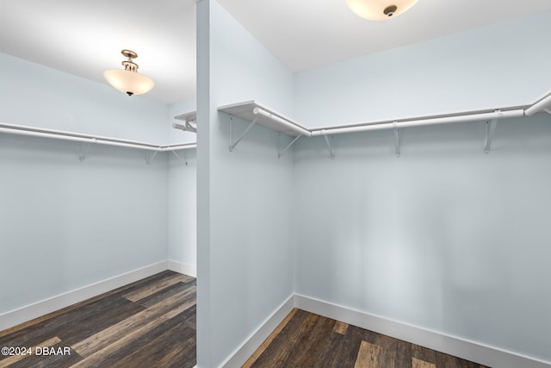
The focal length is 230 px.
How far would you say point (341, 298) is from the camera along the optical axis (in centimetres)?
215

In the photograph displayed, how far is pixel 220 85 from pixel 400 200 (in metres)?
1.66

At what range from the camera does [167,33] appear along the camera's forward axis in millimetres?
1757

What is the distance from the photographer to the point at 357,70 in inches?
82.4

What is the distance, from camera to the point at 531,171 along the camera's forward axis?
1.53 m

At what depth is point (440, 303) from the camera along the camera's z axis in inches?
69.6

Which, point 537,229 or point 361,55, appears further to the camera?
point 361,55

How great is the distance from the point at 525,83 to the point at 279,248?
7.21 ft

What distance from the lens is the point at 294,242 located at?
2.40 meters

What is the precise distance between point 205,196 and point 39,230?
2081 millimetres

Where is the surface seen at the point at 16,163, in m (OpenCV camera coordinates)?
(-2.39, -0.19, 2.10)

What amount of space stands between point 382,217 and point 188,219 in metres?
2.48

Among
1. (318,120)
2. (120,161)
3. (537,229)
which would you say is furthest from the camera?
(120,161)

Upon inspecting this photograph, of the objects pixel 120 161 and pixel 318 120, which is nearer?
pixel 318 120

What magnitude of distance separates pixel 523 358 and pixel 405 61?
230 cm

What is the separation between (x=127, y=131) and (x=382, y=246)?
3.29m

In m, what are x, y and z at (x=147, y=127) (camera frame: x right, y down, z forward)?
(-1.81, -0.81, 3.23)

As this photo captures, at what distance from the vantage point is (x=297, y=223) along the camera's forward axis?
238cm

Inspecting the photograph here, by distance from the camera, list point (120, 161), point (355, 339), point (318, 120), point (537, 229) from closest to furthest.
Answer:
point (537, 229), point (355, 339), point (318, 120), point (120, 161)

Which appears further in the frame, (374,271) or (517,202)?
(374,271)

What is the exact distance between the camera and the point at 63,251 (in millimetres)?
2377

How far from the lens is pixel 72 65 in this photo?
7.37 feet

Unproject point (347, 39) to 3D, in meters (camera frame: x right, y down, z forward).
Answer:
(0.58, -1.16, 1.82)
